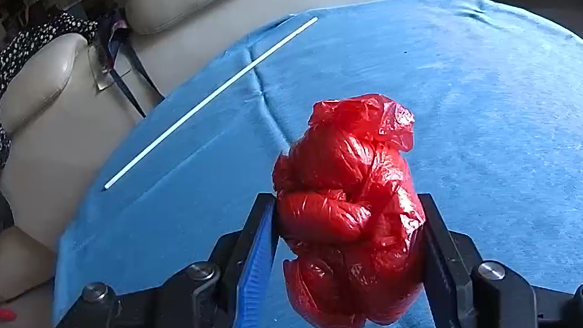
Which side should I shove the blue cloth at (533, 153) from, right or left, so it slides out of the frame across the closer side edge?
Answer: Left.
Measured horizontally, which side edge of the photo is a longer distance from the blue cloth at (533, 153): right or left?
Answer: Left.
